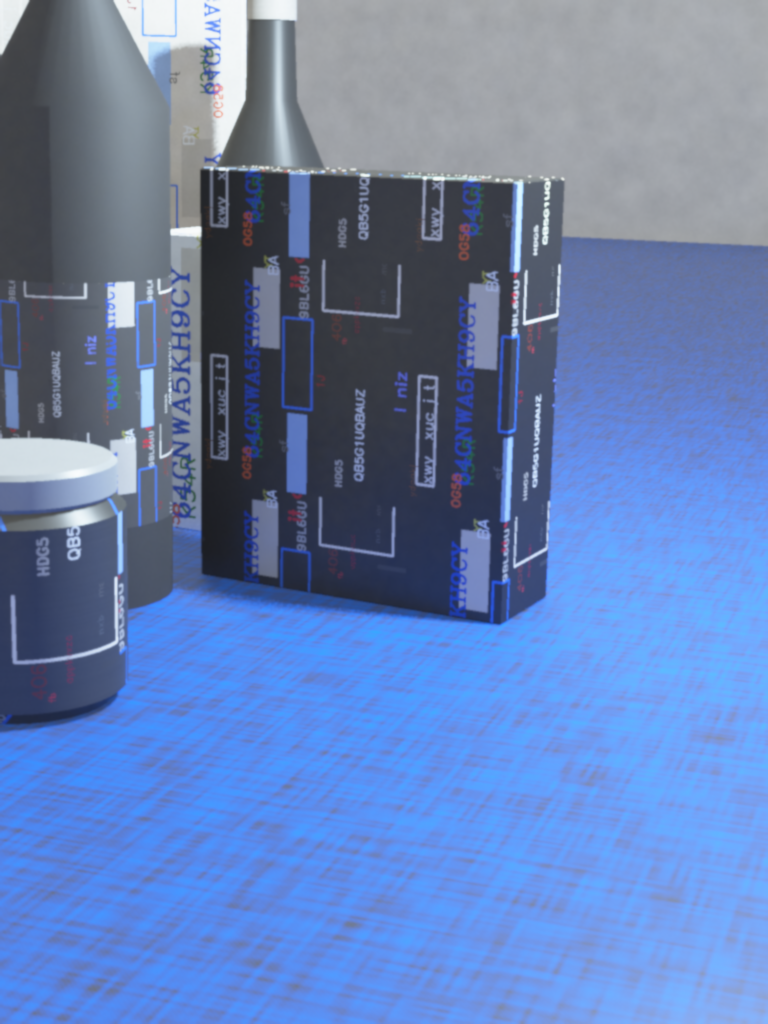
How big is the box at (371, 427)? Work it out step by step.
Actual span ≈ 20.6 cm
Edges: (364, 601), (382, 170)
Apparent span = √((382 − 364)² + (601 − 170)²) = 431 px
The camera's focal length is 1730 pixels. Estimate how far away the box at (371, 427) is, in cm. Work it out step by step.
Distance from the camera = focal length × actual span ÷ apparent span = 1730 × 20.6 ÷ 431 = 82.7 cm
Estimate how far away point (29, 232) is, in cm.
77.1
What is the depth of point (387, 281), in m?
0.800
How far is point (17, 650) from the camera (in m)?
0.655
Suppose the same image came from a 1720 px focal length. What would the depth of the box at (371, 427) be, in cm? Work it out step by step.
Distance from the camera = focal length × actual span ÷ apparent span = 1720 × 20.6 ÷ 431 = 82.2 cm
